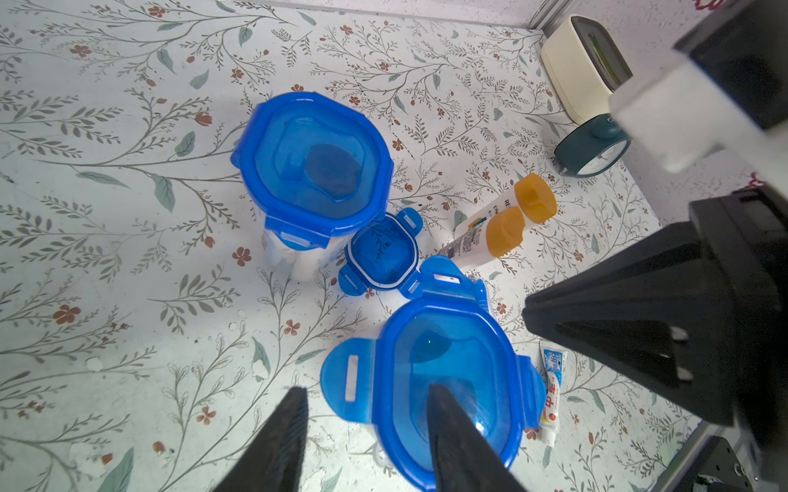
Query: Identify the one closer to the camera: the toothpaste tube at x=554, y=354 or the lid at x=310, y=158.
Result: The lid is closer.
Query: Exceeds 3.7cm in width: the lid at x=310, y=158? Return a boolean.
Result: True
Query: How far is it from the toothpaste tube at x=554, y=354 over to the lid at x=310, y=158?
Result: I get 34.1cm.
